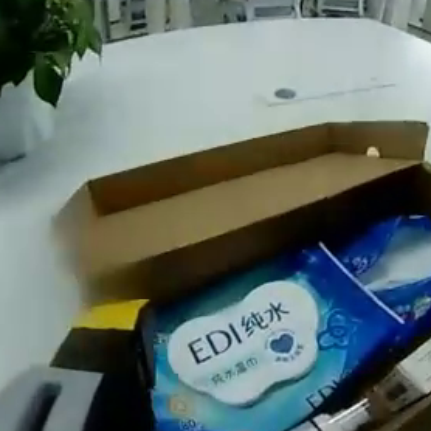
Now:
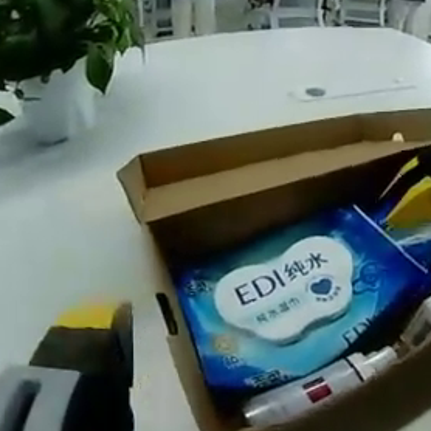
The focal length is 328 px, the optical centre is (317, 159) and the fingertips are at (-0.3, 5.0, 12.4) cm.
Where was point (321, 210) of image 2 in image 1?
[284, 248]
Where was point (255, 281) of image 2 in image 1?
[209, 336]
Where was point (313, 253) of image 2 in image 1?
[274, 302]
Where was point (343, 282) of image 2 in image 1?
[307, 338]
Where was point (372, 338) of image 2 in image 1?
[340, 400]
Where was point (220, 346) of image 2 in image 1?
[176, 408]
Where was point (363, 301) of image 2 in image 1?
[330, 359]
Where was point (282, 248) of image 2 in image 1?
[240, 296]
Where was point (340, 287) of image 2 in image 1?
[302, 345]
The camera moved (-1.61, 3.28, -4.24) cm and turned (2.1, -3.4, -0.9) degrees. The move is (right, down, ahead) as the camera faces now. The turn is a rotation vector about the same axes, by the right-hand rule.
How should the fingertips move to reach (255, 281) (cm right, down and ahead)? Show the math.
Match in image 1: (209, 336)
Lens distortion: too large to triangulate
Depth by eye ≈ 23.1 cm
Right of the camera ≈ -4.7 cm
Down from the camera ≈ 9.2 cm
Offset = (right, down, depth) - fingertips = (-4.7, 9.2, 23.1) - (-0.3, 5.0, 12.4) = (-4.4, 4.2, 10.7) cm
Would closing now pinch that exact spot? no
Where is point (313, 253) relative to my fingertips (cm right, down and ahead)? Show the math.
Match in image 1: (274, 302)
Lens distortion: too large to triangulate
Depth by eye ≈ 25.3 cm
Right of the camera ≈ -0.3 cm
Down from the camera ≈ 7.5 cm
Offset = (right, down, depth) - fingertips = (-0.3, 7.5, 25.3) - (-0.3, 5.0, 12.4) = (0.0, 2.5, 12.9) cm
Would closing now pinch that exact spot? no
